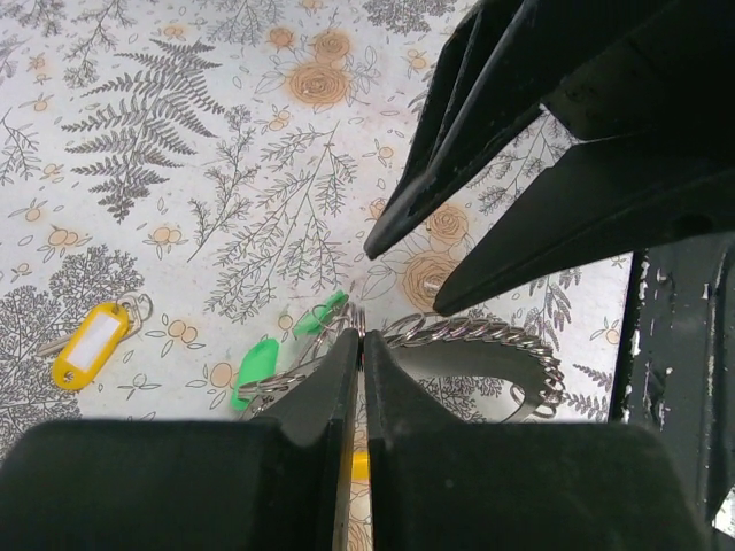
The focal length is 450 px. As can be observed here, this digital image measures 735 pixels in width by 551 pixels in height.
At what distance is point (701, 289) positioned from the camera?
0.262m

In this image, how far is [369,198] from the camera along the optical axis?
280 millimetres

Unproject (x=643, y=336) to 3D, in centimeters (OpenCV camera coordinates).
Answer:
(15.4, 3.1, 24.9)

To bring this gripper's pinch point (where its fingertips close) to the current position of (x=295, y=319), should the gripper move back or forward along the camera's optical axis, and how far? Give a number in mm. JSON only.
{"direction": "forward", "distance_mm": 96}

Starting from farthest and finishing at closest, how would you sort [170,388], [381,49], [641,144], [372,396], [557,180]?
1. [381,49]
2. [170,388]
3. [557,180]
4. [641,144]
5. [372,396]

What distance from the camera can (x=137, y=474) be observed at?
32mm

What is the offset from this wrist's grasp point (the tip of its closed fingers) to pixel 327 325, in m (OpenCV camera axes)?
(-0.019, 0.005, 0.090)

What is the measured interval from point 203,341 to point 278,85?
0.189 meters

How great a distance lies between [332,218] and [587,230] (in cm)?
17.9

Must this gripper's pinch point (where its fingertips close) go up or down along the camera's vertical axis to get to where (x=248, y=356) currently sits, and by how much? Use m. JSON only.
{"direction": "down", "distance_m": 0.021}

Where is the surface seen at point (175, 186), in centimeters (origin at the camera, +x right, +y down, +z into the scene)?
(-12.1, -5.9, 27.6)

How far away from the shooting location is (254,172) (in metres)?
0.283

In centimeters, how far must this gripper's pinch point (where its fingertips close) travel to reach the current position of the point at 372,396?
6.0

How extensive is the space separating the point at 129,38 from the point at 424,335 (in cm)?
32.1

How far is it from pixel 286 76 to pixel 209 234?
0.448ft

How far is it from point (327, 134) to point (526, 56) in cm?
22.2

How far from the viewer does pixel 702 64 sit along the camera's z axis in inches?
3.78

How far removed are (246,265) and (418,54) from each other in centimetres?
20.9

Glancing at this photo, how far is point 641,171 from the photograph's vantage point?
107 mm

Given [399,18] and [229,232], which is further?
[399,18]

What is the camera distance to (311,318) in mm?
245

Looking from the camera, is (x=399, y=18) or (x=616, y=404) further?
(x=399, y=18)

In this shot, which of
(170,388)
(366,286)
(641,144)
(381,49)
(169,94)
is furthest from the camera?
(381,49)

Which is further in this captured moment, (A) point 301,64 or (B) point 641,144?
(A) point 301,64

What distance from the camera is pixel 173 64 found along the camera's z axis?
0.318m

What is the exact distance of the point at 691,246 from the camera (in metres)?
0.274

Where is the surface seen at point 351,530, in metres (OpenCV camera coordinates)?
(-0.008, 0.115, 0.204)
